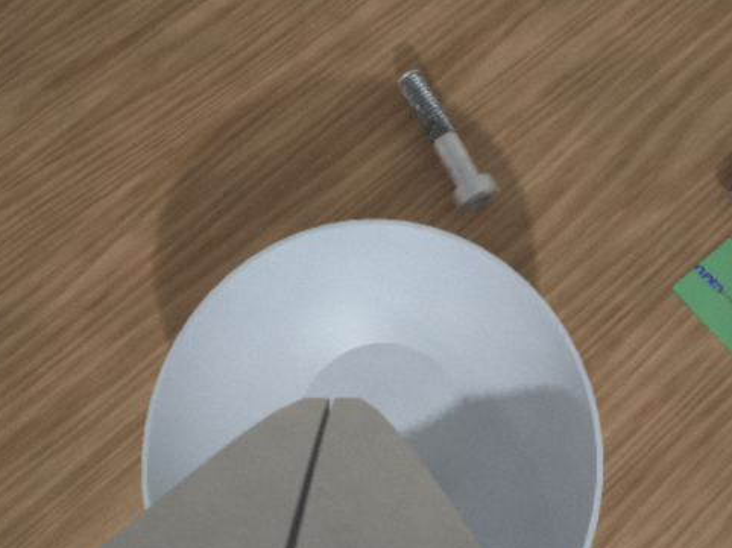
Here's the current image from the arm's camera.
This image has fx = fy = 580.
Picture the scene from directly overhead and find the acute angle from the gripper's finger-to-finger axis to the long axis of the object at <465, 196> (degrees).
65

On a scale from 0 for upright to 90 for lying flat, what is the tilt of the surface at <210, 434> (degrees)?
35

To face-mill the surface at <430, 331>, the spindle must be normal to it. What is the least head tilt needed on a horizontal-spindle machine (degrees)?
58

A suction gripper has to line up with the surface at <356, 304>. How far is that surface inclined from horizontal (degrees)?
41

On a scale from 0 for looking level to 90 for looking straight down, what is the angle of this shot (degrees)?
75

